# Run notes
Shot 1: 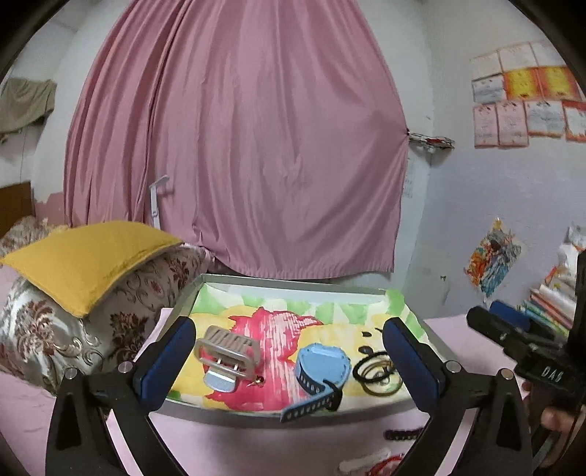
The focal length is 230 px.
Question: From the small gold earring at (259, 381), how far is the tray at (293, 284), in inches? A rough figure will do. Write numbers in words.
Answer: Eight inches

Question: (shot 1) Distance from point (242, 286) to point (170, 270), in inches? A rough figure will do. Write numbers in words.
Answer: Nineteen inches

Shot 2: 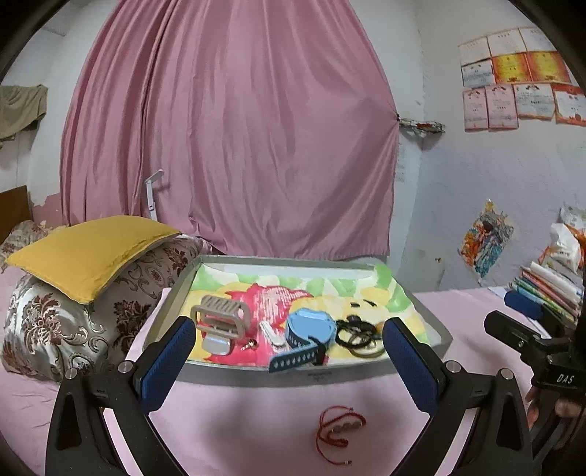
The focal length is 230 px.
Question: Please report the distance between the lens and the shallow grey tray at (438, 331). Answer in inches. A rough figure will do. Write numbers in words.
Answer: Ten inches

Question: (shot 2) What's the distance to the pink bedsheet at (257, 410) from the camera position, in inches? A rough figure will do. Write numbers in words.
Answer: Six inches

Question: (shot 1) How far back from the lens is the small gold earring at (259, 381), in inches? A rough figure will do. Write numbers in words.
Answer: Eight inches

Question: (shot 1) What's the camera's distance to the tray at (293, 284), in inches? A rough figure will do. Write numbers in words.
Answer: Fifteen inches

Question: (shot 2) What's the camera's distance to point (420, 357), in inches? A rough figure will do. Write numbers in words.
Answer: Three inches

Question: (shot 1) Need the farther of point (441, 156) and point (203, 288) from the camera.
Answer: Point (441, 156)

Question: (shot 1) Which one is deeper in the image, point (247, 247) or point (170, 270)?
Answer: Point (247, 247)

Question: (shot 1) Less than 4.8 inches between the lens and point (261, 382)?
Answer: Nope

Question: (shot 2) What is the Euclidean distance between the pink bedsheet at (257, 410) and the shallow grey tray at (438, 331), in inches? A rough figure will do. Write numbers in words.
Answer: Ten inches

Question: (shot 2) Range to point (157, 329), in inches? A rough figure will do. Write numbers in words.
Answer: Eight inches

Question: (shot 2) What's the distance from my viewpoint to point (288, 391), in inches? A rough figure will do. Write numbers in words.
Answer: Seven inches

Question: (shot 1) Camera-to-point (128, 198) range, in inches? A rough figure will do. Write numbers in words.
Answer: Forty-six inches

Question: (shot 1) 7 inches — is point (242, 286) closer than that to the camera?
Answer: Nope

